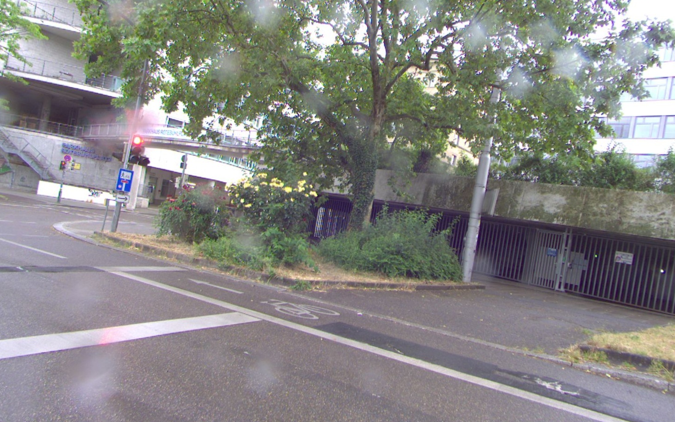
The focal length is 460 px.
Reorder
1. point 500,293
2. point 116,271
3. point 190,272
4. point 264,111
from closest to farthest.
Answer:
1. point 116,271
2. point 190,272
3. point 500,293
4. point 264,111

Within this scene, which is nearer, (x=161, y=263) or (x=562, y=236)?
(x=161, y=263)

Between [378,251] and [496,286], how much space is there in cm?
655

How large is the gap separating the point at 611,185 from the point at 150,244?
1589cm

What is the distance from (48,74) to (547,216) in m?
40.5

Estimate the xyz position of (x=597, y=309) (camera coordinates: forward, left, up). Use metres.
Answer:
(13.42, -7.82, -2.86)

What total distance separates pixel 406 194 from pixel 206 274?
10.2 meters

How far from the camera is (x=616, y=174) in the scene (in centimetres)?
1690

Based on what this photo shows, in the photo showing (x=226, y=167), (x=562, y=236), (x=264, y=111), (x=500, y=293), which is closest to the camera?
(x=500, y=293)

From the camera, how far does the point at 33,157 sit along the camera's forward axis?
1520 inches

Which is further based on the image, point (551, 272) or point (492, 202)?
point (551, 272)

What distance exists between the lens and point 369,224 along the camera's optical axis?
16082 mm

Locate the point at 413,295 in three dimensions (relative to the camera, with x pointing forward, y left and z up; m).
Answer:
(11.04, -1.87, -1.98)

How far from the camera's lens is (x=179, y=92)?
19142mm

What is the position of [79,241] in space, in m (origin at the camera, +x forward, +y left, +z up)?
(13.19, 7.16, -0.81)

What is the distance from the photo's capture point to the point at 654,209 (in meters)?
15.5

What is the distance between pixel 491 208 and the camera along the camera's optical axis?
47.6 feet

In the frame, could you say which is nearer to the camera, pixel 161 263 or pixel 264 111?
pixel 161 263

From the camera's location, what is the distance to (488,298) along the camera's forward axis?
1277 centimetres

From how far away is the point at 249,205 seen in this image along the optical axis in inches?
447

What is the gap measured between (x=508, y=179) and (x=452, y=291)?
8502mm

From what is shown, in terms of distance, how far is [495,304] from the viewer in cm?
1157

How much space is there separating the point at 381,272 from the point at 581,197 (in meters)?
9.55
